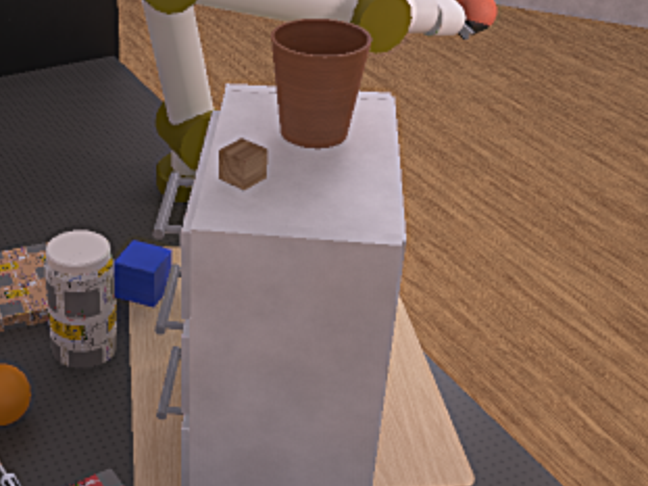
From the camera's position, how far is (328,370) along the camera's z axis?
2.929 ft

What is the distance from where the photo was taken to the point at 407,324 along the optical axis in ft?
4.331

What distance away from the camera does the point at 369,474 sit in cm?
96.0

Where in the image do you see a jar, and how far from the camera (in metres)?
(80,299), 1.131 metres

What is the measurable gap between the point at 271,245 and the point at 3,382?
0.423 m

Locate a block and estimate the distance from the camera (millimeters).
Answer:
(142, 274), 1277 millimeters

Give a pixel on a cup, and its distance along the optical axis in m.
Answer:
[317,80], 0.897 m

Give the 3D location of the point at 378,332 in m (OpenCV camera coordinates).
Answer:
(0.044, 0.075, 0.868)

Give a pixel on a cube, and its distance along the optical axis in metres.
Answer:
(242, 163), 0.860 metres

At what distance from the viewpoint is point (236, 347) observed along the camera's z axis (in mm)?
882

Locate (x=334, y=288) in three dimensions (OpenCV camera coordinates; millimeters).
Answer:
(7, 37, 845)

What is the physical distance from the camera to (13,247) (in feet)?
4.569

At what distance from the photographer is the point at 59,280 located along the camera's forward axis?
1.119 meters

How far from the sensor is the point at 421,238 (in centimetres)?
293.8

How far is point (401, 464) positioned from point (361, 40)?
1.506ft

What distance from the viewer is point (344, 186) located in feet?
2.925

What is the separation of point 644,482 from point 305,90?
5.276 feet
